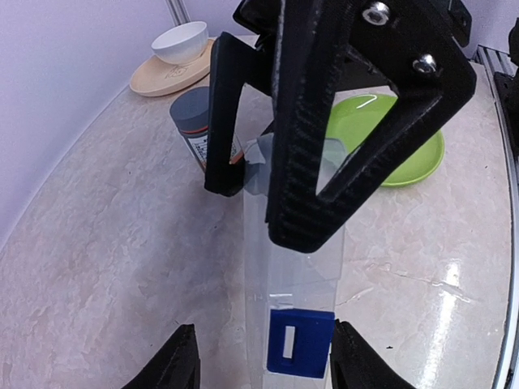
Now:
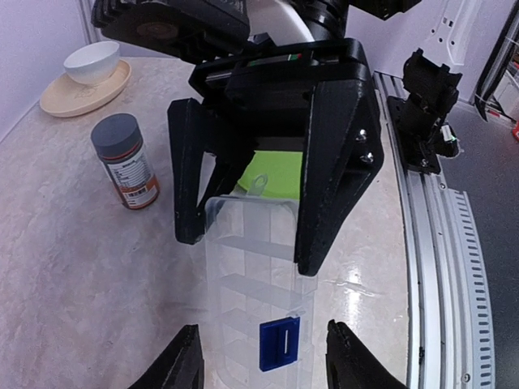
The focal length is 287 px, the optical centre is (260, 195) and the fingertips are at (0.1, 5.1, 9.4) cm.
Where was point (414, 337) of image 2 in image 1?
[506, 356]
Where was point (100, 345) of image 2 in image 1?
[166, 324]
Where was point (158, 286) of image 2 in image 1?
[235, 268]
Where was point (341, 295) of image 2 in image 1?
[435, 297]
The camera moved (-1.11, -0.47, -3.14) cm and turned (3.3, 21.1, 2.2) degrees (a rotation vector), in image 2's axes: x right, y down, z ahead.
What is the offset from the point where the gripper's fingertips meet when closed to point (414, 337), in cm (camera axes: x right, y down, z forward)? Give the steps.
Same point in image 1: (506, 356)
Lens distortion: too large to triangulate
Estimated depth ≈ 24.9 cm
Right of the camera ≈ 16.5 cm
Down from the camera ≈ 15.2 cm
From the fingertips = (right, down, depth) − fingertips = (16.5, 15.2, 24.9) − (0.1, 5.1, 9.4) = (16.4, 10.1, 15.5) cm
Between the fingers? no
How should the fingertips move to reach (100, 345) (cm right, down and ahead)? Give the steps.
Same point in image 1: (166, 324)
Lens distortion: too large to triangulate
Estimated depth ≈ 22.6 cm
Right of the camera ≈ -15.9 cm
Down from the camera ≈ 14.9 cm
From the fingertips = (right, down, depth) − fingertips = (-15.9, 14.9, 22.6) − (0.1, 5.1, 9.4) = (-16.0, 9.8, 13.2) cm
Between the fingers? no
